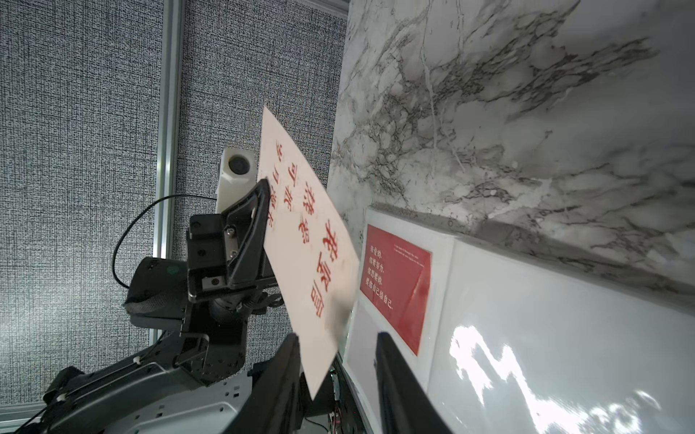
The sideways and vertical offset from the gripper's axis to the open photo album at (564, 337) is 4.8 inches to the right and 1.1 inches down.
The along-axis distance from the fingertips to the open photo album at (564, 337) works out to 1.1 inches.
